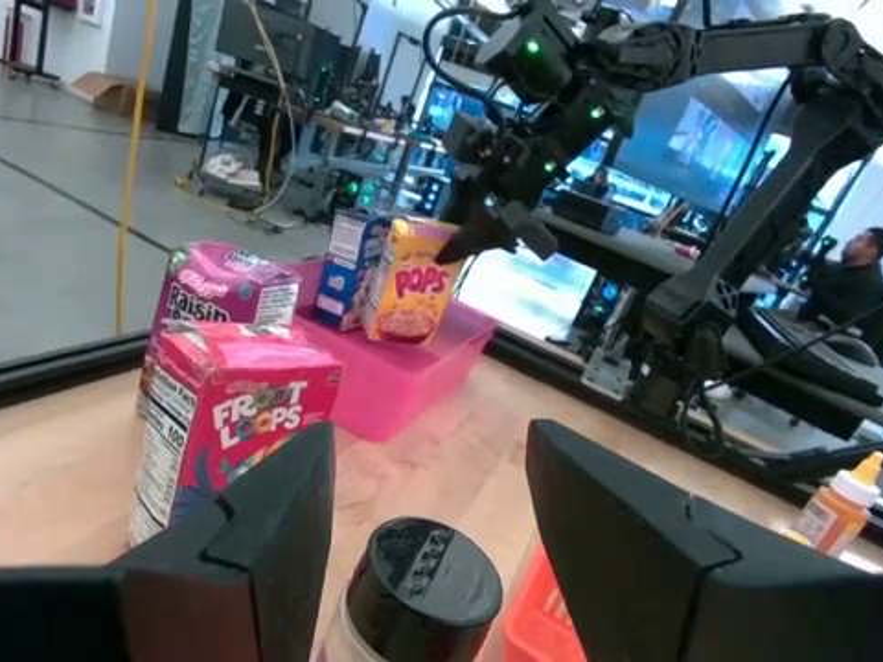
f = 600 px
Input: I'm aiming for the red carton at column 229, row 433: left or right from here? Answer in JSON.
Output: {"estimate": "left"}
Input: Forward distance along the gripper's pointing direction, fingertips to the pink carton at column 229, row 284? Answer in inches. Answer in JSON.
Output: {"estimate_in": 9.1}
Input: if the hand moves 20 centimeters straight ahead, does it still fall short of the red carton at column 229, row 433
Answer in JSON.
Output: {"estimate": false}
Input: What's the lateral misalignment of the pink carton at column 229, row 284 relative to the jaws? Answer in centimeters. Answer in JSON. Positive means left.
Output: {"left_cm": 9.1}
